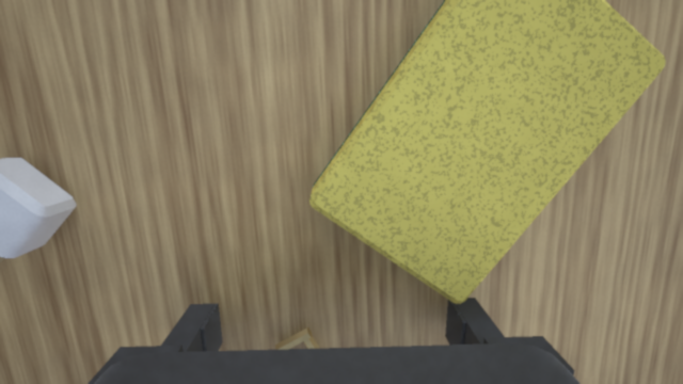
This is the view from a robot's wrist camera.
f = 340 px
In three-dimensional space, how far apart are the charger at pixel x=29, y=208 and the sponge at pixel x=482, y=131?
[A] 9.7 cm
[B] 15.2 cm
Answer: B
So how far away from us is the surface at x=196, y=52 in this picture?
[A] 12.1 cm
[B] 21.4 cm
[C] 37.8 cm
Answer: A
How far back from the lens is the charger at pixel x=29, y=208?
[A] 21.8 cm
[B] 11.3 cm
Answer: B
